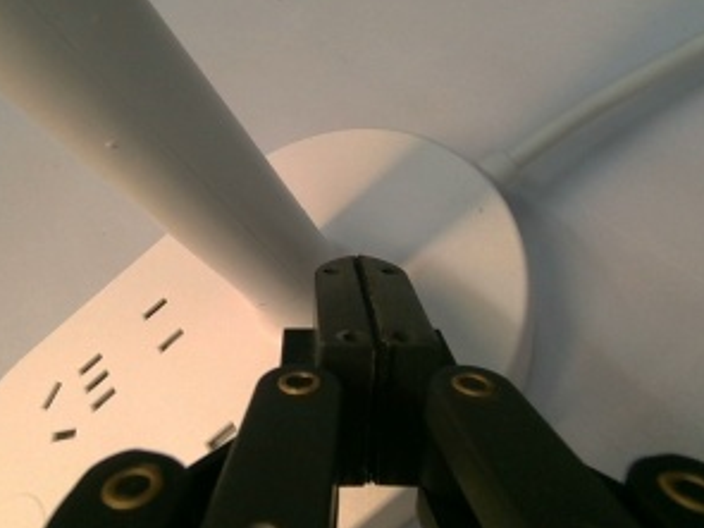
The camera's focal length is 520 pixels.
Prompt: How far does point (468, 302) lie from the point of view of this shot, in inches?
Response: 4.6 inches

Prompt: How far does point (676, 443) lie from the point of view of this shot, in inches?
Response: 4.7 inches

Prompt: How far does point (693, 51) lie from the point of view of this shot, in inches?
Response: 6.2 inches

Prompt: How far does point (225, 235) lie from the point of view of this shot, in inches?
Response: 3.5 inches

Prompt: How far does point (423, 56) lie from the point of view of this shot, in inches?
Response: 7.9 inches

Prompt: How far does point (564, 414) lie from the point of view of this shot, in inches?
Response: 5.0 inches

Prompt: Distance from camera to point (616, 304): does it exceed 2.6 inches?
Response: yep

